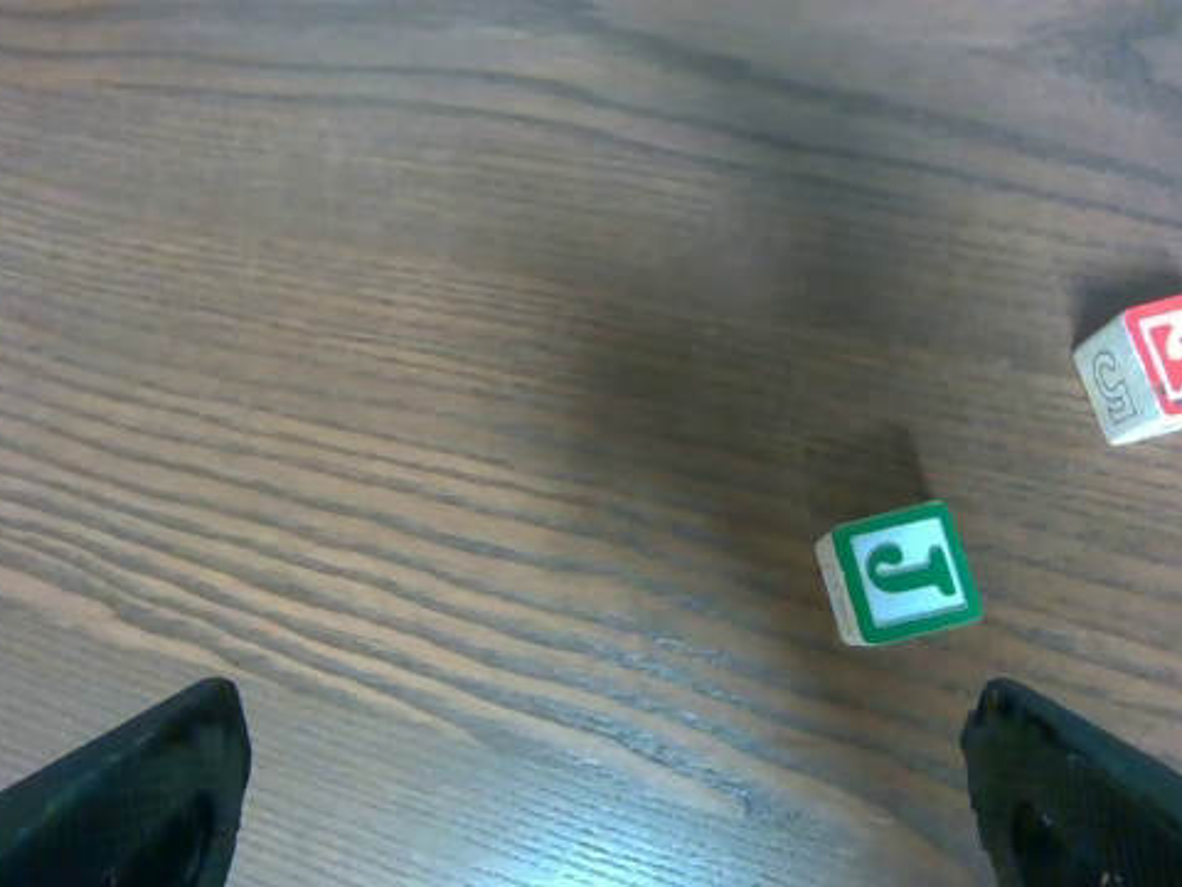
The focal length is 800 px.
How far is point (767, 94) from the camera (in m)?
0.26
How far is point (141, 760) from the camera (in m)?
0.08
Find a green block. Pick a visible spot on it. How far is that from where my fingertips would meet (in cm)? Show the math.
Where the fingertips would meet: at (590, 727), depth: about 9.5 cm
Green block: at (892, 555), depth: about 19.7 cm
Forward = object depth - fingertip depth = 19.7 - 9.5 = 10.2 cm
Right of the fingertips: about 7.3 cm
Down from the fingertips: about -0.6 cm
Straight-line distance = sqrt(forward^2 + right^2 + down^2) = sqrt(10.2^2 + 7.3^2 + (-0.6)^2) = 12.6 cm
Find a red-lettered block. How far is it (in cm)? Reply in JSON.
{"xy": [1175, 365], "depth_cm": 19.8}
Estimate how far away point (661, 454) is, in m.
0.24
